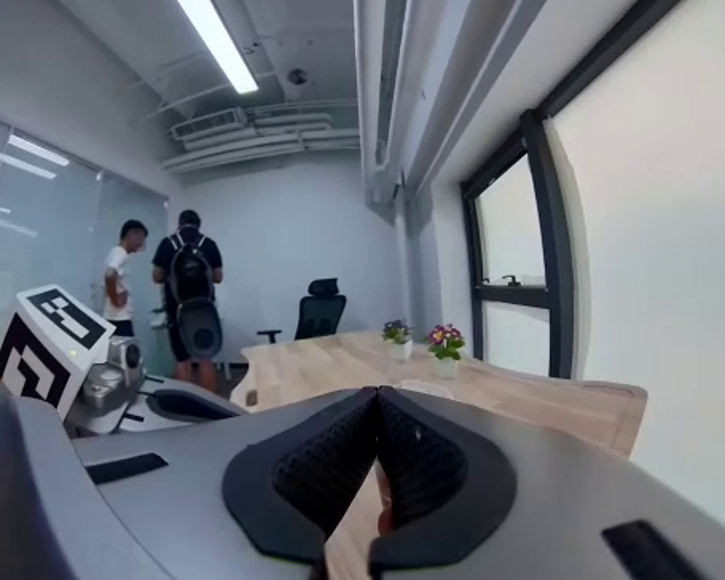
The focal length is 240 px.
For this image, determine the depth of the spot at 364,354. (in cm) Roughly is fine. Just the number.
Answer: 99
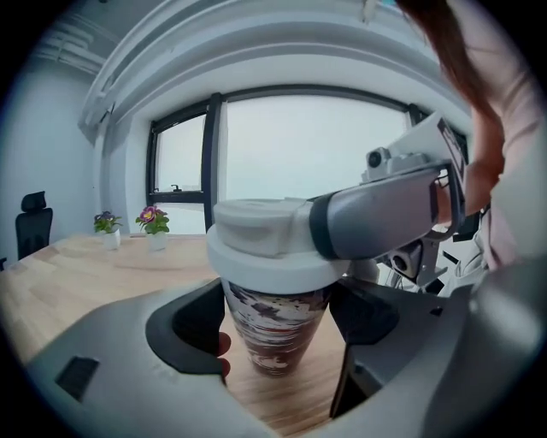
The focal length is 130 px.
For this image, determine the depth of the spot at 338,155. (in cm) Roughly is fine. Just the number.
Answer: 83
